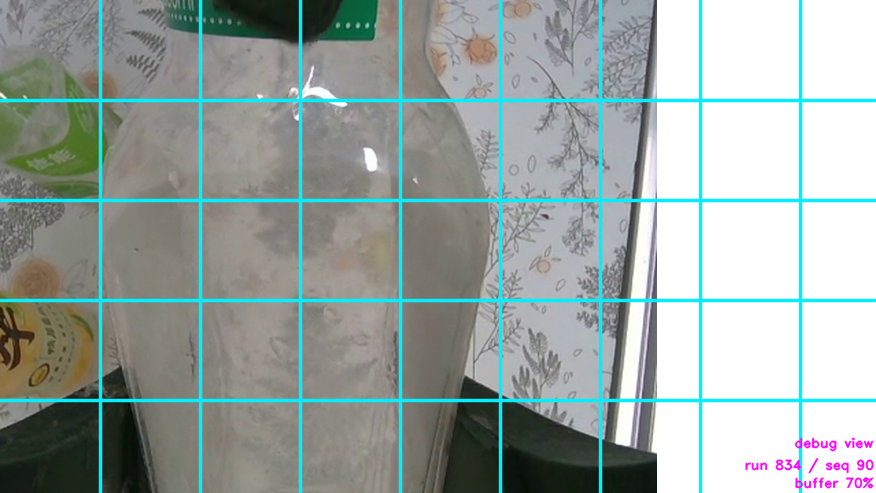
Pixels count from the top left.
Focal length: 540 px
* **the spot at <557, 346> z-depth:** 32.1 cm
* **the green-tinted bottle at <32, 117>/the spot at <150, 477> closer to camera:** The spot at <150, 477>
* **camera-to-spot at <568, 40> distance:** 36.0 cm
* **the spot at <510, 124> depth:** 35.2 cm
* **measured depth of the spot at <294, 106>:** 6.9 cm
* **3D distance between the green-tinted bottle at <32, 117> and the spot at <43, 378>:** 14.5 cm
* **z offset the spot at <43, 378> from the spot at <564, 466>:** 23.6 cm
